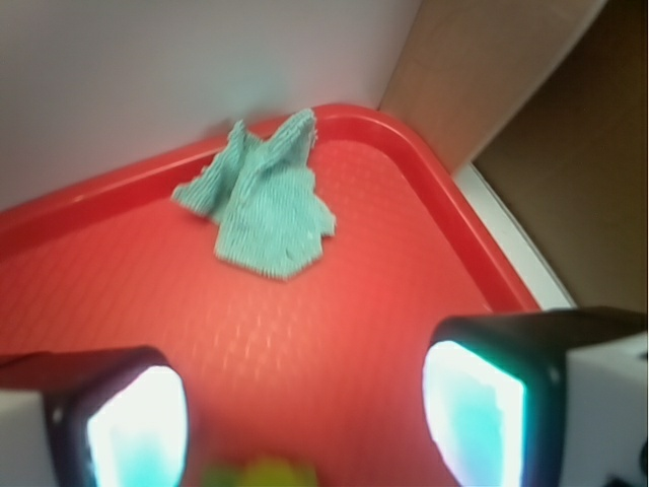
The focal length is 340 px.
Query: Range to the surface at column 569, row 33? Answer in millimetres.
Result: 119 mm
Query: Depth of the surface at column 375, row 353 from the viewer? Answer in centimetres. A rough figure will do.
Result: 17 cm
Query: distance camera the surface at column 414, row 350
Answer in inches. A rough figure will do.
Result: 7 in
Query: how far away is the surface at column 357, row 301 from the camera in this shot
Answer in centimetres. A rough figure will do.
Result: 18 cm
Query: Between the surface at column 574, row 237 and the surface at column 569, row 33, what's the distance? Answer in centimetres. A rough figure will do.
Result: 12 cm
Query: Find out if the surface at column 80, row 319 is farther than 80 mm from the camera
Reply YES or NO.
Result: YES
